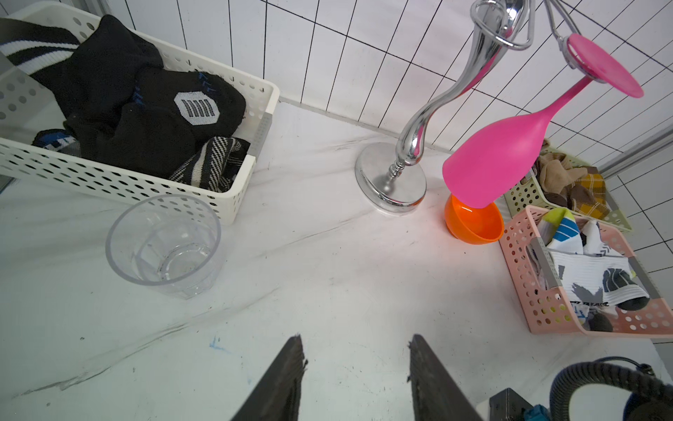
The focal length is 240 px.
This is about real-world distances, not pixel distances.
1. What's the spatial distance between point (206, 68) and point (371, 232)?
Roughly 34.2 cm.
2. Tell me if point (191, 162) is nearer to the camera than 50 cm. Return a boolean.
true
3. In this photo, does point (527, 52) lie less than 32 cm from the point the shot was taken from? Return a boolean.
false
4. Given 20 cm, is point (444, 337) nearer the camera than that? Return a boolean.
false
